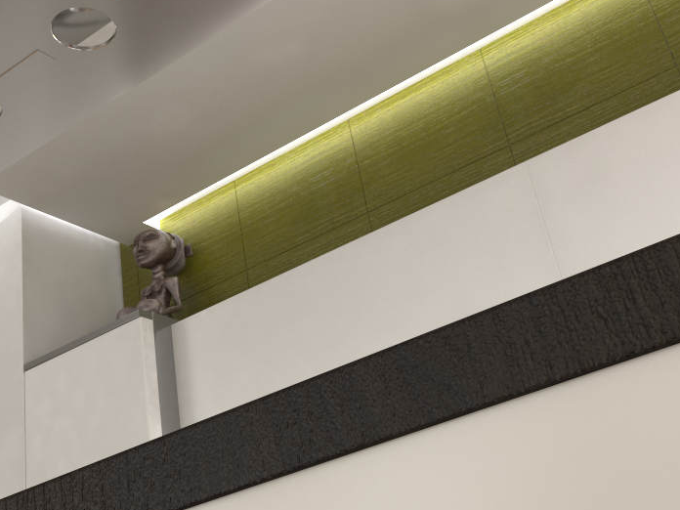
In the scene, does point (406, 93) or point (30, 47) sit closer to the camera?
point (30, 47)

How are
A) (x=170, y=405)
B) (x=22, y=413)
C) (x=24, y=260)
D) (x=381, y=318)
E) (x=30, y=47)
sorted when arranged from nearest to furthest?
(x=30, y=47) < (x=381, y=318) < (x=170, y=405) < (x=22, y=413) < (x=24, y=260)

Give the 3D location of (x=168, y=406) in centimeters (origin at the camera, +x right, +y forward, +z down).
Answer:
(-51, 260, 45)

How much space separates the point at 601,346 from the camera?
45cm

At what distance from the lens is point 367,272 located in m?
2.39

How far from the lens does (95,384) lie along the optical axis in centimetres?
268

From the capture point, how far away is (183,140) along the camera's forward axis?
2.92 m

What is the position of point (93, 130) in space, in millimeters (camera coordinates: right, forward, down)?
(-789, 2789, -398)

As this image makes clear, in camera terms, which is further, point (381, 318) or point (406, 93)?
point (406, 93)

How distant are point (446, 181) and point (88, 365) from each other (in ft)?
4.15

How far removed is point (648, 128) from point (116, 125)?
1.63 metres

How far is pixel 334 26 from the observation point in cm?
254

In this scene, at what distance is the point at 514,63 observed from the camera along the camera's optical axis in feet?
8.92

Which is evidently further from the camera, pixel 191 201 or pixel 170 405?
pixel 191 201

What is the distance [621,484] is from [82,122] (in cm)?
256

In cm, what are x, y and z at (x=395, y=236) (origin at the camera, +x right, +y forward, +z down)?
(15, 237, -5)

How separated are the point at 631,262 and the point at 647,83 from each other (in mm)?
2177

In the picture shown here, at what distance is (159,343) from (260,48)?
0.95 meters

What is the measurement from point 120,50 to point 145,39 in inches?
1.9

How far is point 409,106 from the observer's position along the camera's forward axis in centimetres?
290

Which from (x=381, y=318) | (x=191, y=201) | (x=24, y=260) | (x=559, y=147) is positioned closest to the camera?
(x=559, y=147)

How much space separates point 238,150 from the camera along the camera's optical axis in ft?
9.93

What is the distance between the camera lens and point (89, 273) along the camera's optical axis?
332 centimetres
